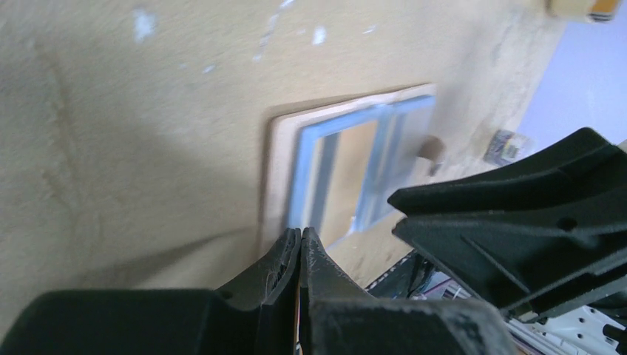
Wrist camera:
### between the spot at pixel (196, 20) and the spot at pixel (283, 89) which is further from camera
The spot at pixel (283, 89).

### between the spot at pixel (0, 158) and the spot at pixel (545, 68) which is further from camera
The spot at pixel (545, 68).

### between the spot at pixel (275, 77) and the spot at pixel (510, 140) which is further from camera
The spot at pixel (510, 140).

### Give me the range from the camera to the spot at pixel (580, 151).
Approx. 175 mm.

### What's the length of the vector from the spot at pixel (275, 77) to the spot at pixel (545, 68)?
Approx. 637 mm.

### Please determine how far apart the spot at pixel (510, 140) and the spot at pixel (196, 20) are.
Approx. 501 mm.

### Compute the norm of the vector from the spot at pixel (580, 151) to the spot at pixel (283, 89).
Approx. 167 mm.

